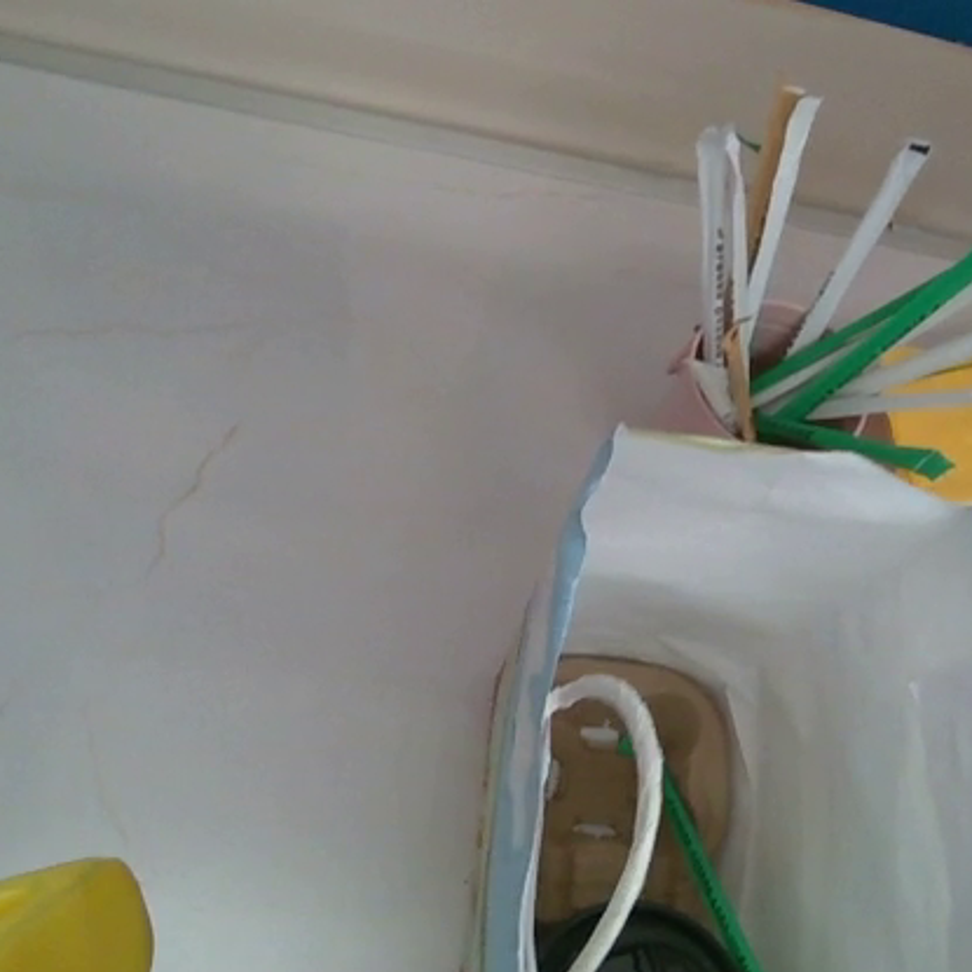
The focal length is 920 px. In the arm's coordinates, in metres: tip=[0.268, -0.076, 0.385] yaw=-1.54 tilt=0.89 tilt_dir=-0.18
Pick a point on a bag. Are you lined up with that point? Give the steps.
Bag: pixel (820, 591)
Going straight down, the gripper lands at: (405, 953)
Gap right in the picture ≈ 0.128 m
Gap up in the picture ≈ 0.117 m
Picture right, in the arm's axes = (cos(yaw), sin(yaw)) = (cos(-1.54), sin(-1.54)) = (0.031, -1.000)
Picture up, in the arm's axes = (-sin(yaw), cos(yaw)) = (1.000, 0.031)
Move = gap right · picture right + gap up · picture up = 0.128 · (0.031, -1.000) + 0.117 · (1.000, 0.031) = (0.121, -0.124) m
Target = tip + move = (0.268, -0.076) + (0.121, -0.124) = (0.389, -0.200) m
Length of the move = √(0.121² + (-0.124)²) = 0.173 m
Lined up (within 0.02 m)? 0.173 ≥ 0.02, so no
